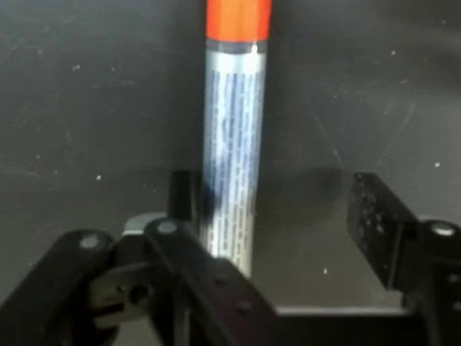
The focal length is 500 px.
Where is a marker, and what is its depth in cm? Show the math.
Position in the image: (223, 159)
Edge pixels: (206, 84), (263, 88)
Apparent size = √((263 - 206)² + (88 - 84)²) = 57 px
Actual size ≈ 1.7 cm
Depth = focal length × actual size / apparent size = 500 × 1.7 / 57 = 14.9 cm
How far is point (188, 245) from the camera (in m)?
0.115
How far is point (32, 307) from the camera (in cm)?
9.4
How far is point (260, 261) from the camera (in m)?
0.189
